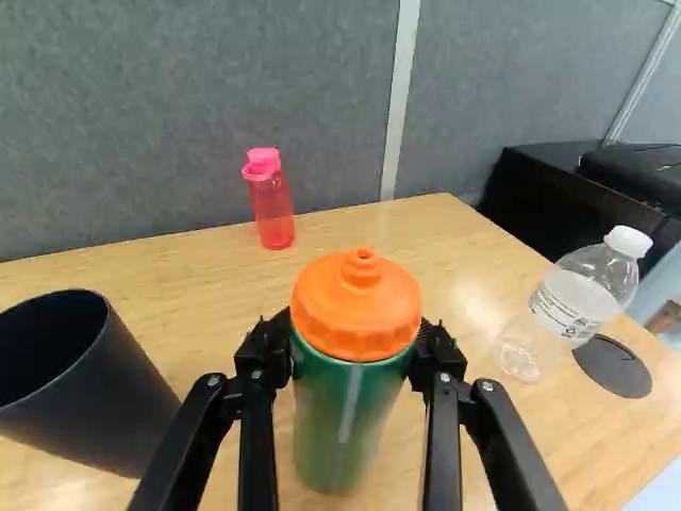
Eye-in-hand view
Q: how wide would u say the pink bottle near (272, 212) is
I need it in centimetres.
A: Approximately 6.4cm
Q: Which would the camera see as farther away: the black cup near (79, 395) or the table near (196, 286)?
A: The table
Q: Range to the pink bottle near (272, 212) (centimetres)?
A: Approximately 42.4cm
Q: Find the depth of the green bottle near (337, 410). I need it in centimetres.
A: Approximately 13.7cm
